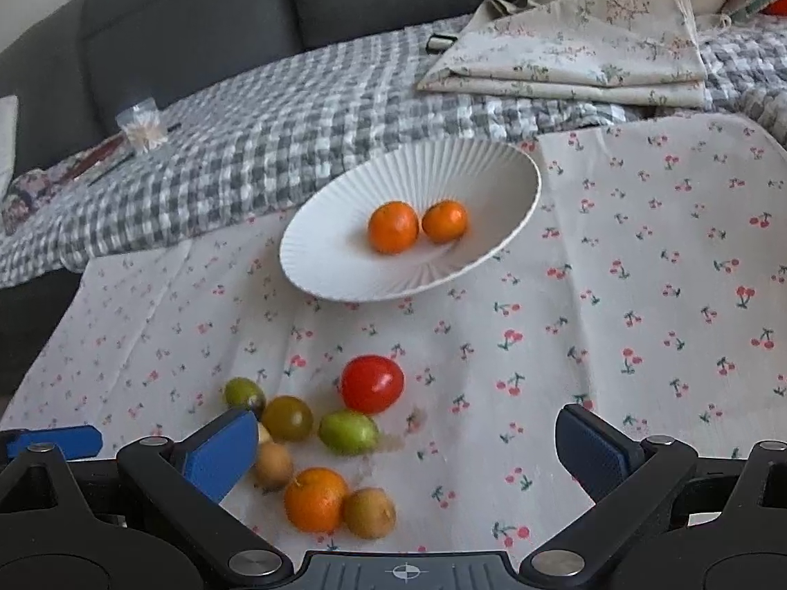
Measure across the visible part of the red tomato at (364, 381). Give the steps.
Actual size ≈ 3.7 cm
Opposite edges: (341, 374), (401, 393)
Size in the image = sqrt((401 - 341)^2 + (393 - 374)^2) = 63 px
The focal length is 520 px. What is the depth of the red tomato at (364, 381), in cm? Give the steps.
Depth = focal length * actual size / size in the image = 520 * 3.7 / 63 = 30.5 cm
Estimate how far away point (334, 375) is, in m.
0.345
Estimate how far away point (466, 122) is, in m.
0.490
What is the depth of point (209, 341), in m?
0.419
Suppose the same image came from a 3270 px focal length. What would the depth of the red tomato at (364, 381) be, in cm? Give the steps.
Depth = focal length * actual size / size in the image = 3270 * 3.7 / 63 = 192.0 cm
